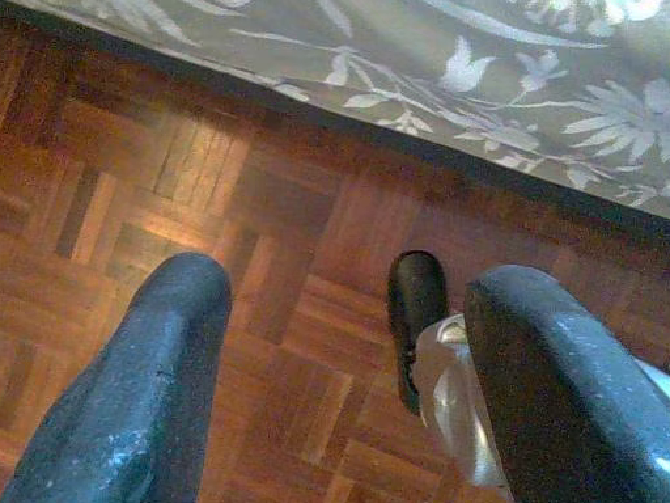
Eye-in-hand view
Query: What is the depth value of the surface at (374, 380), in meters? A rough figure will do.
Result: 0.67 m.
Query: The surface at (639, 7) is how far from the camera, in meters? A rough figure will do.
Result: 0.26 m.
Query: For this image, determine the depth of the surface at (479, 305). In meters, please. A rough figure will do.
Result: 0.10 m.
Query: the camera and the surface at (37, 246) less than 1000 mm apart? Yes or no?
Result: Yes.
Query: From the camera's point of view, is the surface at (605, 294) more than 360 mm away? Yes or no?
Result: Yes.
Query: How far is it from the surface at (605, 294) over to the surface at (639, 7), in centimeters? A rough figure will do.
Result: 47 cm.
